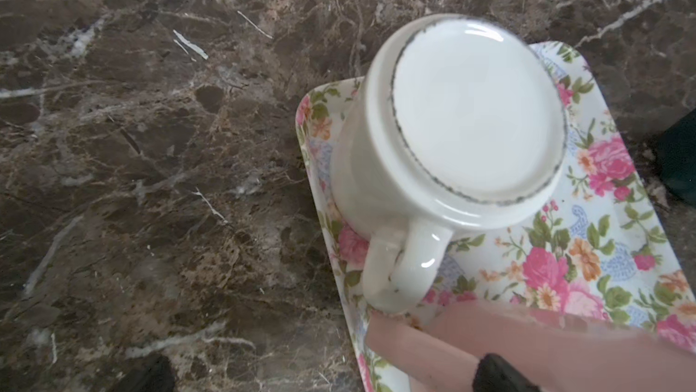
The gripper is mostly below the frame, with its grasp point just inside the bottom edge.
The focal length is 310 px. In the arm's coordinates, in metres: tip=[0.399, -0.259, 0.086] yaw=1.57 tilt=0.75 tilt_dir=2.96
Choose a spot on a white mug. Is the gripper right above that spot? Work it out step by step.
White mug: at (447, 153)
Where the gripper would land: (296, 340)
Error right in the picture ≈ 0.043 m
Error up in the picture ≈ 0.065 m
Picture right, in the arm's axes = (cos(yaw), sin(yaw)) = (cos(1.57), sin(1.57)) = (0.001, 1.000)
Picture up, in the arm's axes = (-sin(yaw), cos(yaw)) = (-1.000, 0.001)
Move = error right · picture right + error up · picture up = 0.043 · (0.001, 1.000) + 0.065 · (-1.000, 0.001) = (-0.065, 0.043) m
Target = tip + move = (0.399, -0.259) + (-0.065, 0.043) = (0.334, -0.216) m
Distance to move = √((-0.065)² + 0.043²) = 0.078 m
Lined up (within 0.02 m)? 0.078 ≥ 0.02, so no
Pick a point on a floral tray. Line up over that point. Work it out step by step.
Floral tray: at (589, 261)
Where the gripper would land: (296, 340)
Error right in the picture ≈ 0.188 m
Error up in the picture ≈ 0.039 m
Picture right, in the arm's axes = (cos(yaw), sin(yaw)) = (cos(1.57), sin(1.57)) = (0.001, 1.000)
Picture up, in the arm's axes = (-sin(yaw), cos(yaw)) = (-1.000, 0.001)
Move = error right · picture right + error up · picture up = 0.188 · (0.001, 1.000) + 0.039 · (-1.000, 0.001) = (-0.039, 0.188) m
Target = tip + move = (0.399, -0.259) + (-0.039, 0.188) = (0.360, -0.071) m
Distance to move = √((-0.039)² + 0.188²) = 0.192 m
Lined up before moving (within 0.02 m)? 0.192 ≥ 0.02, so no
